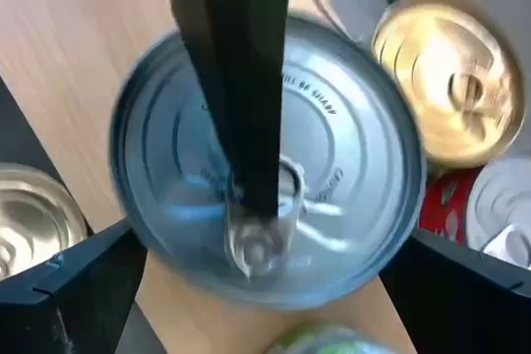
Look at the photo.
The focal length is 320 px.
Operator: side-to-side offset of the silver-lidded tuna tin located at (349, 134) from fingertips
Answer in cm.
Robot: Right by 2 cm.
Operator: how far to the gold-lidded tin located at (447, 62) from the fingertips
Answer in cm.
Robot: 13 cm.
Operator: From the camera's perspective on the wrist, up or down to point at the silver-lidded tuna tin located at (349, 134)?
Robot: Up.
Operator: What is the Euclidean distance from the gripper fingertips to the lid located at (508, 209) in cm?
Robot: 13 cm.
Operator: Where along the depth axis is the silver-lidded tuna tin located at (349, 134), counting from the camera in cm?
Robot: 8 cm.
